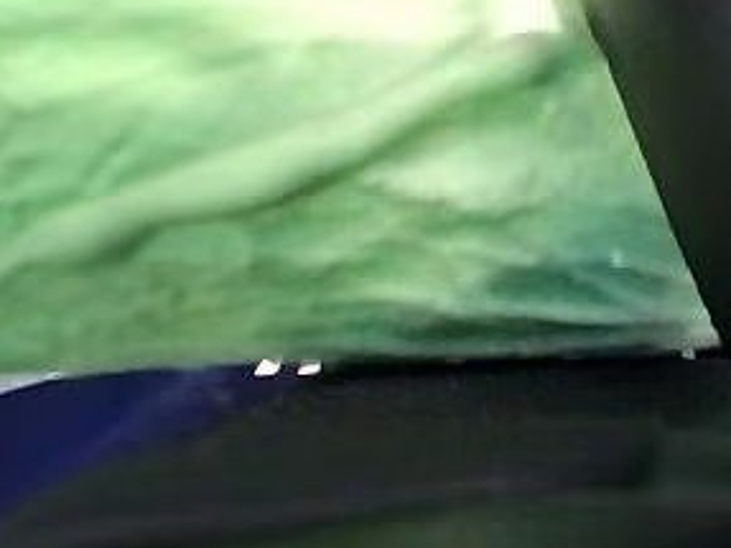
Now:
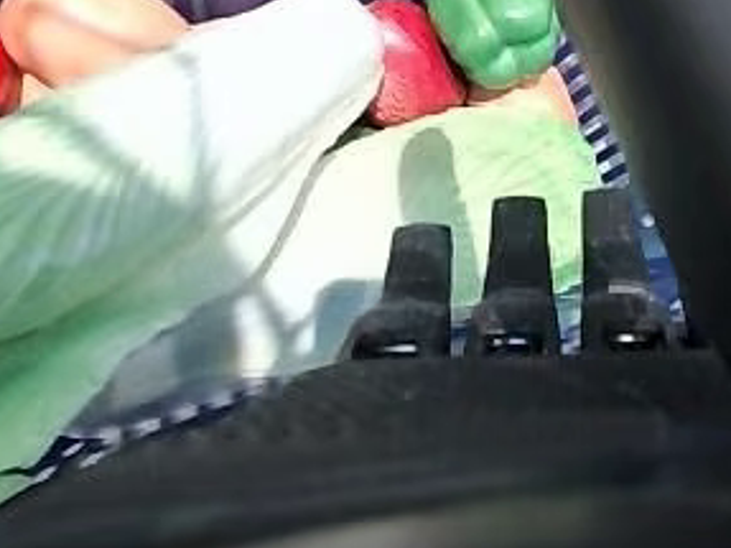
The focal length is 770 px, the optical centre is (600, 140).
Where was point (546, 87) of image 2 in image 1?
out of view
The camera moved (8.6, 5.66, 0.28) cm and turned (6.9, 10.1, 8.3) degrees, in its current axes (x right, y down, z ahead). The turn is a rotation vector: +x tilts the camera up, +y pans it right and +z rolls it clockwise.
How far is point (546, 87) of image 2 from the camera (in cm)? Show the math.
Match in image 1: out of view, so can't triangulate
Depth: about 41.8 cm
